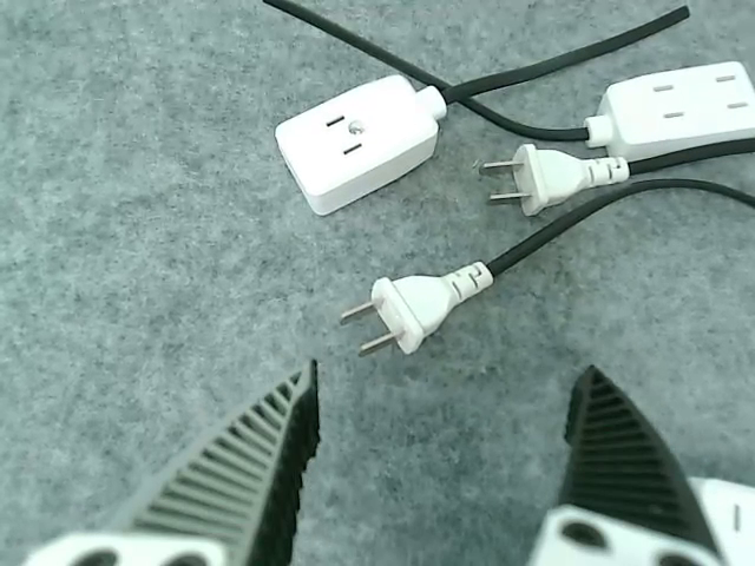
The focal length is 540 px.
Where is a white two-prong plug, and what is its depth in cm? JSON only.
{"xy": [413, 305], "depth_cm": 14.8}
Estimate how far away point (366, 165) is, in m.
0.154
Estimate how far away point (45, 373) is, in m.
0.145
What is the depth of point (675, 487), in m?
0.089
